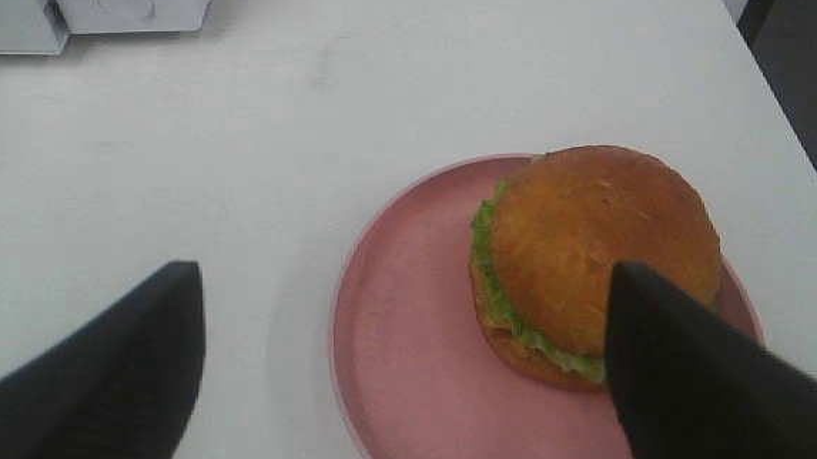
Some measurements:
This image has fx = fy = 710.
range to the burger from gripper tips (millimeters): 190
gripper line to the pink plate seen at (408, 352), vertical (wrist cam) (millimeters; positive means down): 166
camera depth of the pink plate (millimeters): 364
